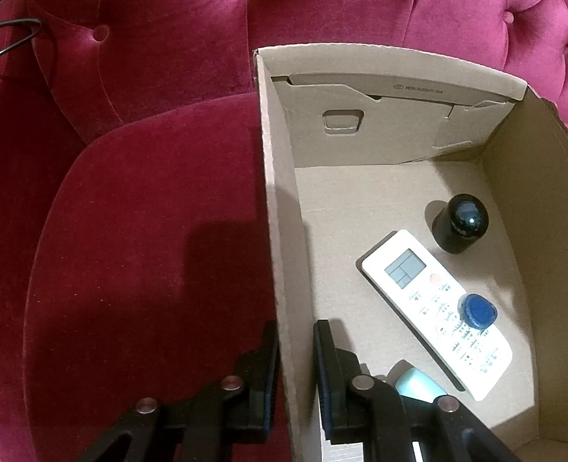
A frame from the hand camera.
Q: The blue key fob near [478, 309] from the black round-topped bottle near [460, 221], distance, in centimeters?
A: 6.3 cm
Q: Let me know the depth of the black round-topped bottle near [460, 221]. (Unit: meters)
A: 0.170 m
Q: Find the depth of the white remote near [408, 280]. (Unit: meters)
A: 0.172 m
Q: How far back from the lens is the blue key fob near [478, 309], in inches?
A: 5.7 in
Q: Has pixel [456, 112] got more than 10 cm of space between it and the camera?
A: Yes
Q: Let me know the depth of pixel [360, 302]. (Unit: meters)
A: 0.183 m
